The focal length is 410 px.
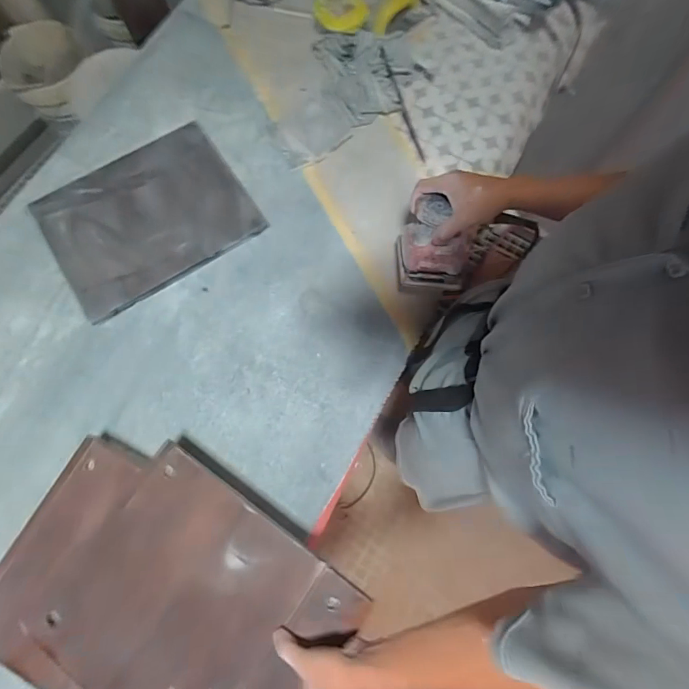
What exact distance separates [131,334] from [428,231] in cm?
55.3

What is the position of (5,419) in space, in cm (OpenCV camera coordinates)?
(-57.4, 12.6, 68.8)

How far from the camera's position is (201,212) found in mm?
777

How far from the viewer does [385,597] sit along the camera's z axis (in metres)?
1.286

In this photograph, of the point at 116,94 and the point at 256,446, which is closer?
the point at 256,446

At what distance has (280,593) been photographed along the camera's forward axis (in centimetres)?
54.6

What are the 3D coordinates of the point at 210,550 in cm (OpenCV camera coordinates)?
(-18.1, 27.7, 54.5)

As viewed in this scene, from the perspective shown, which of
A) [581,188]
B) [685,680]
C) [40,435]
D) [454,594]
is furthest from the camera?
[454,594]

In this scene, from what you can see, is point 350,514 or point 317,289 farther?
point 350,514

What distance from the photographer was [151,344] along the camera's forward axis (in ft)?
2.435

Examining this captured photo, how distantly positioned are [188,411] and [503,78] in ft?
3.116

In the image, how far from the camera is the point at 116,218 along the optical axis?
772 mm

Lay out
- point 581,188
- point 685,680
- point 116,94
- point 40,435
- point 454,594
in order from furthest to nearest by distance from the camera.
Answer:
point 454,594 > point 116,94 > point 40,435 > point 581,188 > point 685,680

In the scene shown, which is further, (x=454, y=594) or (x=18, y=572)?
(x=454, y=594)

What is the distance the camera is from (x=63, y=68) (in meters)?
1.424

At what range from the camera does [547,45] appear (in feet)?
3.065

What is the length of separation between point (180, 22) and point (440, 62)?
0.596 m

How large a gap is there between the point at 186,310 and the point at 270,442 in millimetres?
294

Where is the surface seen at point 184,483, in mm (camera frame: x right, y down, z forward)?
(-227, 197, 575)

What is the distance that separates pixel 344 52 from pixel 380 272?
0.492m

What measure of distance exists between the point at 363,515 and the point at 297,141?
1148 mm

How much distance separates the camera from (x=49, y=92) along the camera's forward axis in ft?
4.823

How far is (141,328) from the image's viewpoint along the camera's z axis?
2.445ft
